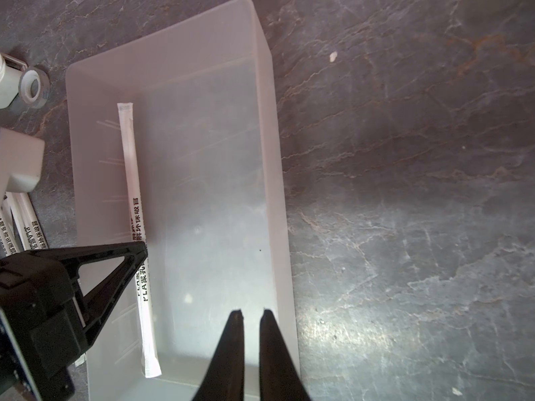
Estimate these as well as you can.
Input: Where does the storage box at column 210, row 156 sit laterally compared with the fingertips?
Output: Left: 38 mm
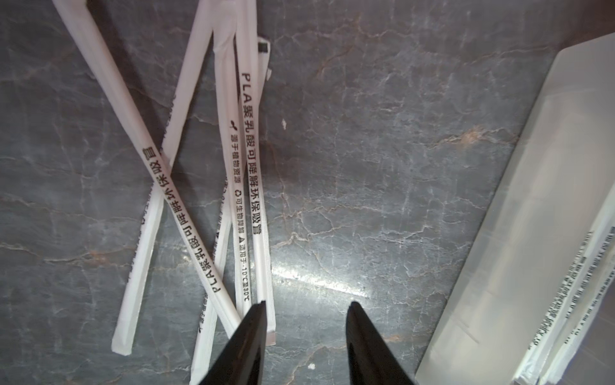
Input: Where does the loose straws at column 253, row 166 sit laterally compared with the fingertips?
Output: Left: 32 mm
